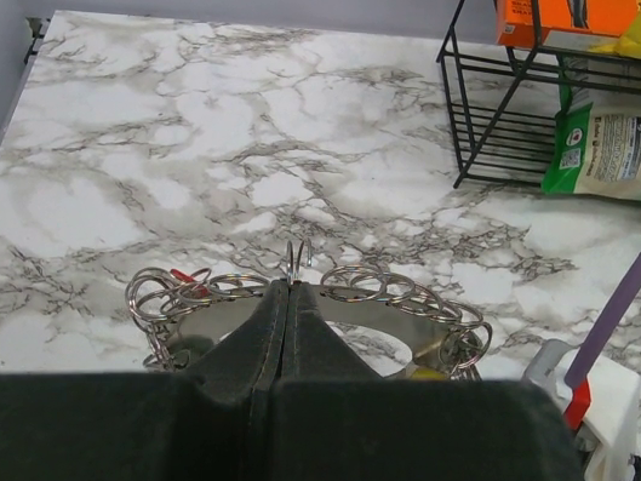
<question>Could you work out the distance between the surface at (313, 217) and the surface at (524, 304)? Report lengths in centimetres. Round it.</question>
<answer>21</answer>
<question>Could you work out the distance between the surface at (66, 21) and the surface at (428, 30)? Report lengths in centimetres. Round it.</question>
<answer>44</answer>
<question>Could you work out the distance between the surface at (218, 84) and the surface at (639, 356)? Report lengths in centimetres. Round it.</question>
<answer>49</answer>
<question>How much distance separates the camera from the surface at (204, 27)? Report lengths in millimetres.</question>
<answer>563</answer>
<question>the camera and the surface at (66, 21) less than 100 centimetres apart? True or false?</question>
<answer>true</answer>
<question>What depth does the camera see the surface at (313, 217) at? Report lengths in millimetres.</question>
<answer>445</answer>
